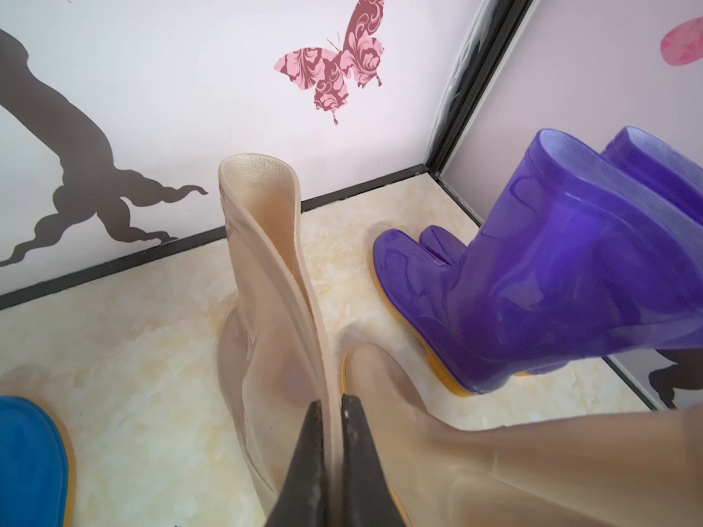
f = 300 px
pixel x=208, y=28 depth value: 28.9 centimetres
estimated depth of pixel x=123, y=124: 30.5 centimetres
Distance (pixel x=23, y=253, pixel x=208, y=28): 34.1 centimetres
which nearer pixel x=515, y=414 or pixel x=356, y=476: pixel x=356, y=476
distant one of pixel x=670, y=281, pixel x=23, y=253: pixel x=23, y=253
estimated depth of pixel x=213, y=158: 39.5 centimetres
pixel x=123, y=124 → pixel x=515, y=414 length: 57.5 centimetres
